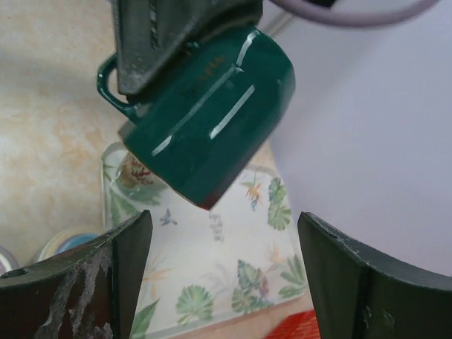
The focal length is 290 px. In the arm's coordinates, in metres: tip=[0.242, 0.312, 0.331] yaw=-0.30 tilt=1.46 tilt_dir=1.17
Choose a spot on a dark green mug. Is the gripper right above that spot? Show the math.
Dark green mug: pixel (198, 126)
Where the gripper would land: (54, 298)
Gap right in the picture ≈ -0.016 m (as if seen from straight overhead; perspective puts the point's pixel right of the landing spot)
Gap up in the picture ≈ 0.058 m
Picture right, in the arm's axes = (cos(yaw), sin(yaw)) = (cos(-0.30), sin(-0.30)) = (0.955, -0.296)
Picture up, in the arm's axes = (-sin(yaw), cos(yaw)) = (0.296, 0.955)
Move = gap right × picture right + gap up × picture up = -0.016 × (0.955, -0.296) + 0.058 × (0.296, 0.955) = (0.002, 0.060) m
Goal = tip + move = (0.242, 0.312) + (0.002, 0.060) = (0.244, 0.372) m
Distance to move = √(0.002² + 0.060²) = 0.060 m
Lined up (within 0.02 m)? 0.060 ≥ 0.02, so no
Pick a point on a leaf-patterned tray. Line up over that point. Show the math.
Leaf-patterned tray: pixel (225, 263)
Where the gripper would land: (54, 298)
Gap right in the picture ≈ 0.261 m
Gap up in the picture ≈ 0.088 m
Picture right, in the arm's axes = (cos(yaw), sin(yaw)) = (cos(-0.30), sin(-0.30)) = (0.955, -0.296)
Picture up, in the arm's axes = (-sin(yaw), cos(yaw)) = (0.296, 0.955)
Move = gap right × picture right + gap up × picture up = 0.261 × (0.955, -0.296) + 0.088 × (0.296, 0.955) = (0.275, 0.007) m
Goal = tip + move = (0.242, 0.312) + (0.275, 0.007) = (0.517, 0.319) m
Distance to move = √(0.275² + 0.007²) = 0.275 m
Lined up already (within 0.02 m)? 0.275 ≥ 0.02, so no
